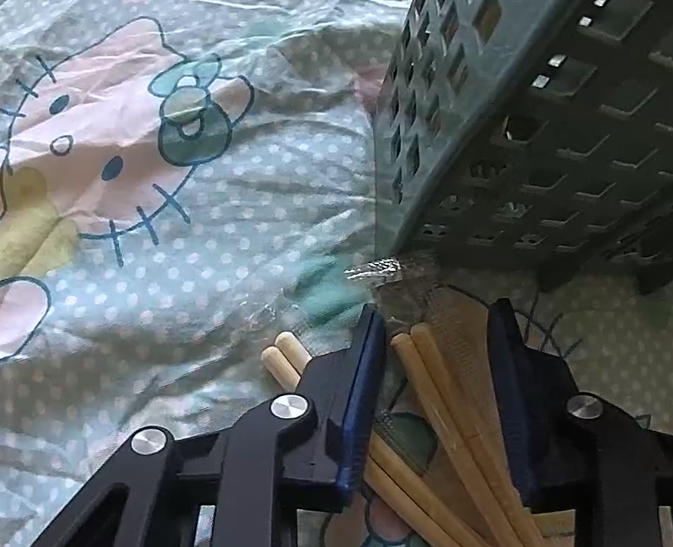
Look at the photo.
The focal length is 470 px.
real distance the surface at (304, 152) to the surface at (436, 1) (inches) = 2.5
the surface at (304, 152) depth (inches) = 5.6
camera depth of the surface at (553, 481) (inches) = 2.5
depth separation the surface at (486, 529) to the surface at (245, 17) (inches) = 1.8
